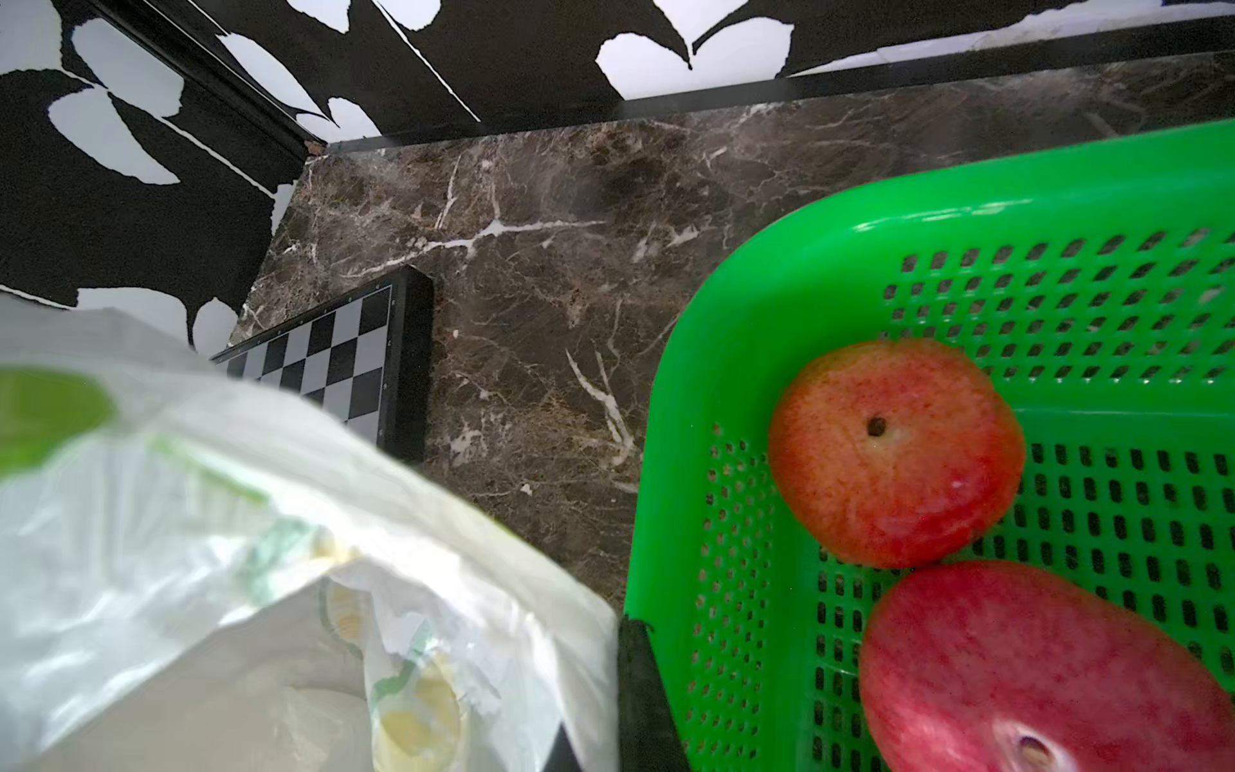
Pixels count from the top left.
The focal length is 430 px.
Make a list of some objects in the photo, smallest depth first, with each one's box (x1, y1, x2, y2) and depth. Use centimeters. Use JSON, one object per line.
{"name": "green plastic basket", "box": [626, 122, 1235, 772], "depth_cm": 12.6}
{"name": "black white chessboard", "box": [214, 268, 432, 461], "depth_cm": 32.8}

